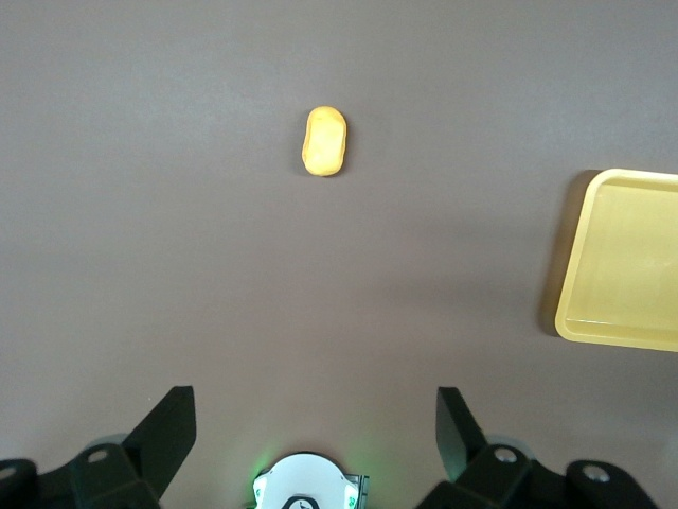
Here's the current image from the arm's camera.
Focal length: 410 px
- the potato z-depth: 21.6 in
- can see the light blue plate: no
